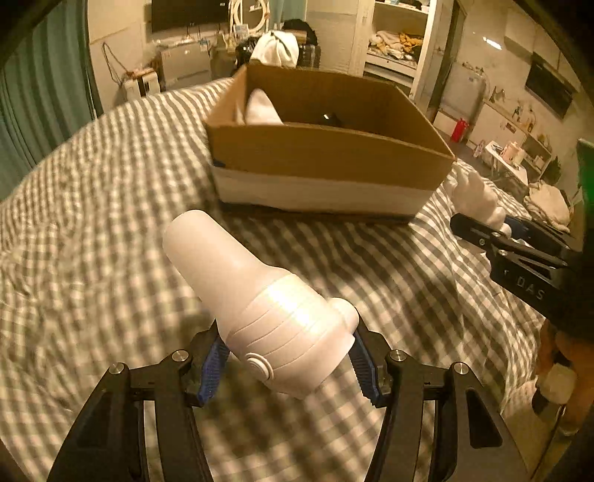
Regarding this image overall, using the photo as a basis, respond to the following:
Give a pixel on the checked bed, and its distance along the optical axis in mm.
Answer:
(92, 222), 176 mm

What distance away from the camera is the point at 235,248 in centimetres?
10.7

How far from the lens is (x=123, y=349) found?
12.1 cm

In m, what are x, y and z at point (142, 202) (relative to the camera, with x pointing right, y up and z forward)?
(-0.152, 0.055, 0.201)

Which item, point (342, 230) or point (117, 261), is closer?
point (117, 261)

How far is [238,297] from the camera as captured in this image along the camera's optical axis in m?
0.086

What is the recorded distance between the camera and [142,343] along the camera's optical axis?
4.96 inches

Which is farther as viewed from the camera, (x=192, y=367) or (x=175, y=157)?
(x=175, y=157)

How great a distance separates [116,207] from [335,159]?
0.731 ft

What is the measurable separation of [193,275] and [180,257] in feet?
0.043

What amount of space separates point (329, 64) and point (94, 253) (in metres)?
2.740

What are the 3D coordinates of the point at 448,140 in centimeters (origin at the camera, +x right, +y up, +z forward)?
(198.6, 140.8, 205.3)

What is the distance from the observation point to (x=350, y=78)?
0.759 feet

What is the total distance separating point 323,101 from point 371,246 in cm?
21.2

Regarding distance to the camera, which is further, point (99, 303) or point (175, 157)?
point (175, 157)

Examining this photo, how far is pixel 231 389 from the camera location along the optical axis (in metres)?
0.122

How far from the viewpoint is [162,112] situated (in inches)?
11.73

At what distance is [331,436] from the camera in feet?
0.387

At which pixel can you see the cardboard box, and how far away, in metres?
(326, 156), 0.153 metres
